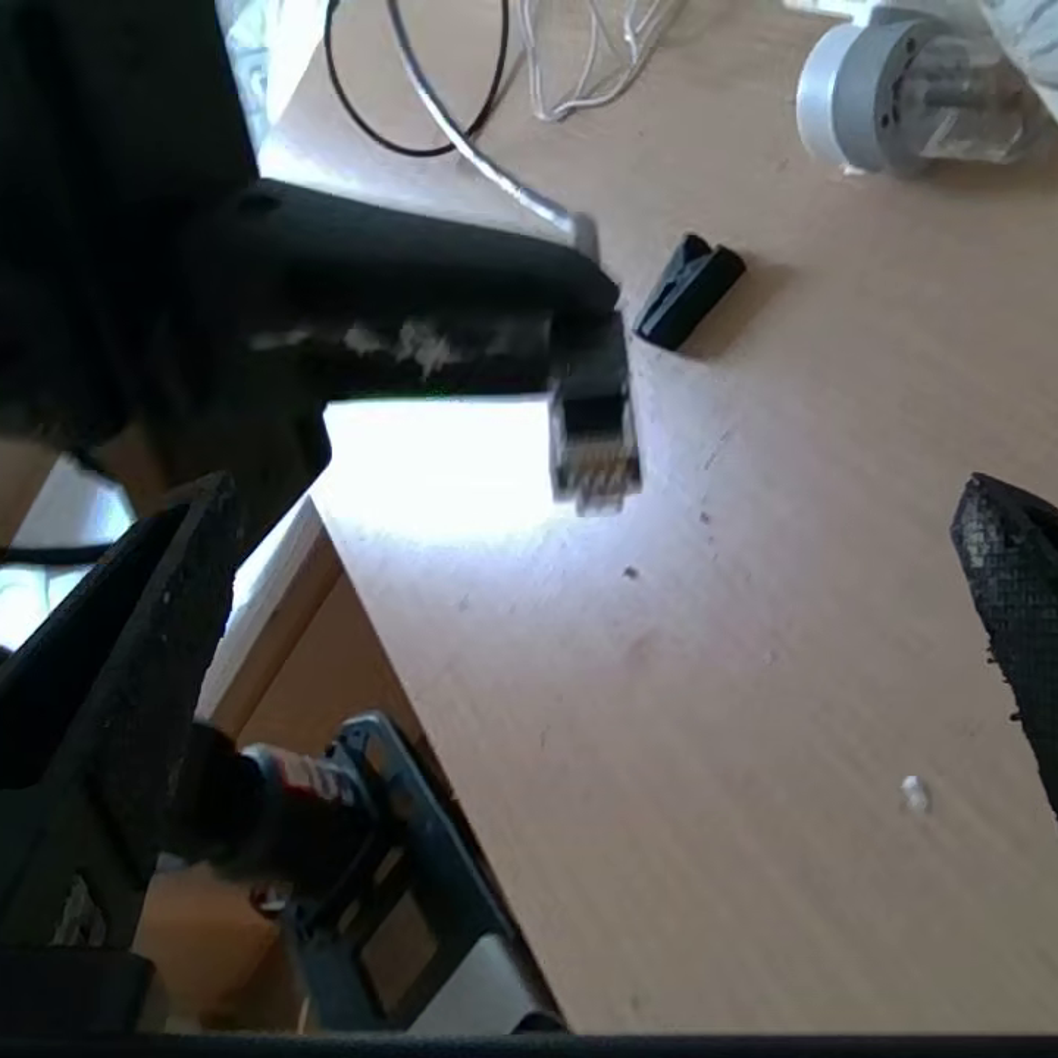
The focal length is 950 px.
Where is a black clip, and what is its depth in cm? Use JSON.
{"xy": [706, 266], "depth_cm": 44.1}
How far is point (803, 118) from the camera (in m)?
0.39
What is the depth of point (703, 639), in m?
0.40
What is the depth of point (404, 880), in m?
0.59
